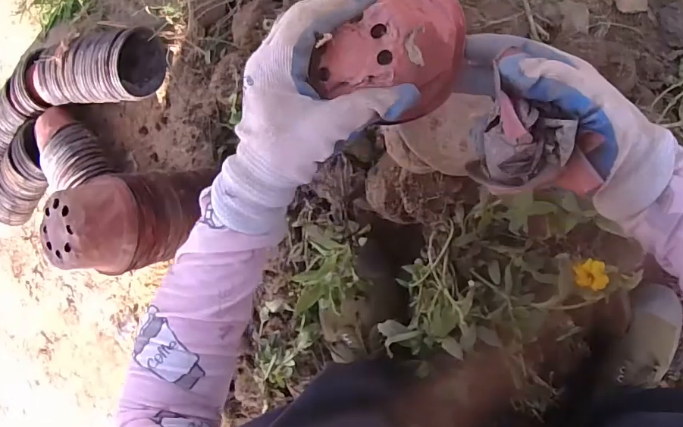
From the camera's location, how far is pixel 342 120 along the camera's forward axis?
0.264 metres

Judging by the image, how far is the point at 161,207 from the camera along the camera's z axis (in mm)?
468

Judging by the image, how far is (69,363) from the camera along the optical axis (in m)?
0.777

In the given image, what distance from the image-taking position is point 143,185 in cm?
45.5

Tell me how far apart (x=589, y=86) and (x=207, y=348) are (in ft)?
0.954

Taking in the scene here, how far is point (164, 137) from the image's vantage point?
25.07 inches

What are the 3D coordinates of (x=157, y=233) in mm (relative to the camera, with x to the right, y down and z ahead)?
(-191, 18, 452)

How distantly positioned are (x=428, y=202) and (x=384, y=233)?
141 millimetres

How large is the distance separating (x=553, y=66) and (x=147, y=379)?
32.2 cm

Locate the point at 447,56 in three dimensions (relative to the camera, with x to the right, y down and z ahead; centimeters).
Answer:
(6.4, -10.0, 27.8)

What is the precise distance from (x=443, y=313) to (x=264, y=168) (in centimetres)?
20.7

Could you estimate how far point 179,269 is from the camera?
30.1cm

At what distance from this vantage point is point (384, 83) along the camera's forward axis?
0.263 m

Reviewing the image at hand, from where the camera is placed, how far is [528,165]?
0.250m

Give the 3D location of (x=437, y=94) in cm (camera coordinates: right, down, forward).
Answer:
(6.0, -7.7, 28.9)

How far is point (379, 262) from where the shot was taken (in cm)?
51.7
